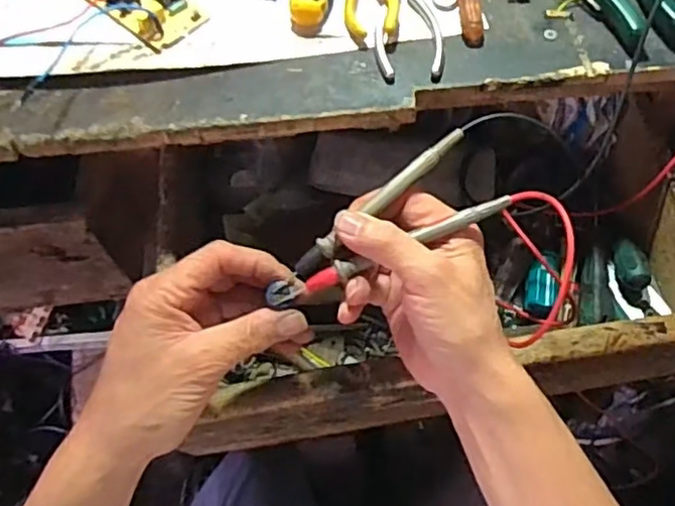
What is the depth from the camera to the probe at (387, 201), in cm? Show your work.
Edge pixels: (294, 276), (464, 134)
Real span across the view ≈ 13.3 cm
Span in the image = √((464 - 294)² + (276 - 134)²) = 222 px
Focal length ≈ 640 px
Distance from the camera = focal length × real span / span in the image = 640 × 13.3 / 222 = 38.3 cm
